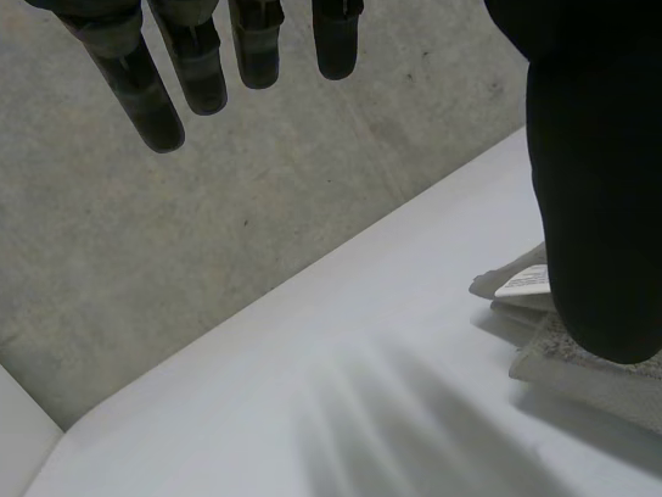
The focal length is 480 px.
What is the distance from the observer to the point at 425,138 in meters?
0.70

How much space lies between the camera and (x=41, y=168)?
1.987 ft

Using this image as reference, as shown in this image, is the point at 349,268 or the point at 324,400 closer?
the point at 324,400

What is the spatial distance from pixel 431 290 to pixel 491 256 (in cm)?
5.9

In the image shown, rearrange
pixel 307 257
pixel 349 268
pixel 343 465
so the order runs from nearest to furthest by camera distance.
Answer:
pixel 343 465 < pixel 349 268 < pixel 307 257

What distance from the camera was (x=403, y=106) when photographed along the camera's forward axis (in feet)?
2.25

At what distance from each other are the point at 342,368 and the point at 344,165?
378mm

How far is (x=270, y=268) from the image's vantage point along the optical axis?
679mm

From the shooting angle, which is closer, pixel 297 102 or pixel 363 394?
pixel 363 394

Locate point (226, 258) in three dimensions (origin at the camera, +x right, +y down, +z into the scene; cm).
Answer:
(-14.3, 1.5, 66.6)

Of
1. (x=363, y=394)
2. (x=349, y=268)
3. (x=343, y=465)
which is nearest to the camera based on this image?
(x=343, y=465)

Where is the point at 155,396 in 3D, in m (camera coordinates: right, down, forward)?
(-0.202, 0.170, 0.552)

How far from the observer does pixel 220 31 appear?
0.62 m

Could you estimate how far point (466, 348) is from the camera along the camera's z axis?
0.981 feet

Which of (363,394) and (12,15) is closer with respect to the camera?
(363,394)

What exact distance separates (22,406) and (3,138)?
0.33 metres

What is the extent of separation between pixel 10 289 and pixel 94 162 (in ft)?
0.63

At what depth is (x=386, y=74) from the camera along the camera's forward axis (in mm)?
674

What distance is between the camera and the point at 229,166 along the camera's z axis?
649mm

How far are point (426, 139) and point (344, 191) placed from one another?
0.14 meters

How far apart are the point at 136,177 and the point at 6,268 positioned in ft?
0.65

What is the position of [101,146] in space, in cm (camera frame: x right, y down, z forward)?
(-28.8, -12.7, 61.5)

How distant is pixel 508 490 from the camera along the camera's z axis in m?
0.19
